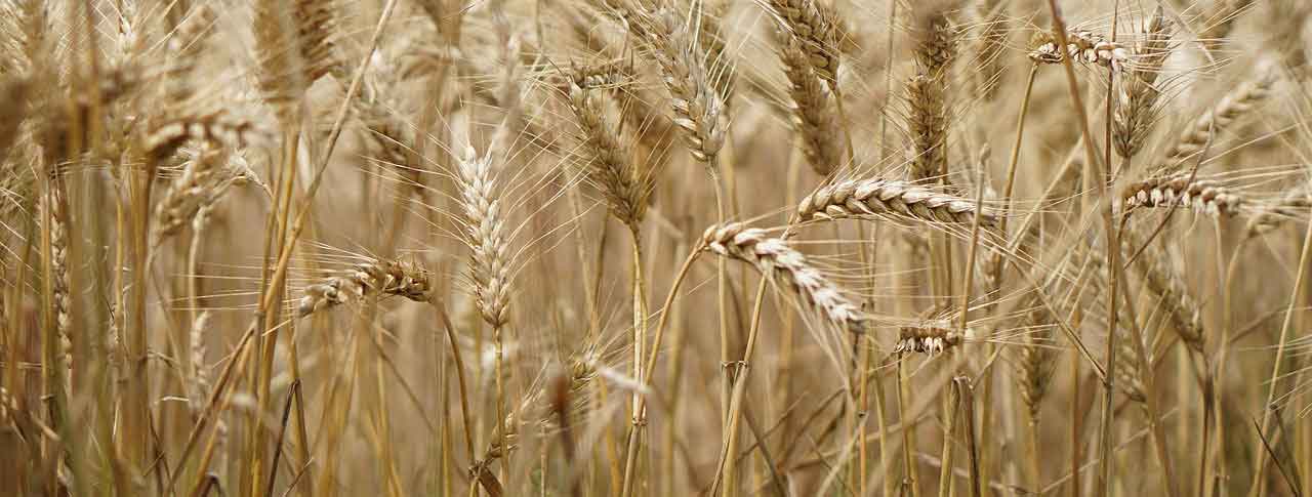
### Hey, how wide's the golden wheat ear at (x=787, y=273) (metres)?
~0.013 m.

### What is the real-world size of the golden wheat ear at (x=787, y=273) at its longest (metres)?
~0.073 m.

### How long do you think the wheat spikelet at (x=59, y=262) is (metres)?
~0.105 m.

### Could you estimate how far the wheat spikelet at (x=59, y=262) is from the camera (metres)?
~0.509 m.

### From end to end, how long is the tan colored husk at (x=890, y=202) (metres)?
~0.082 m.

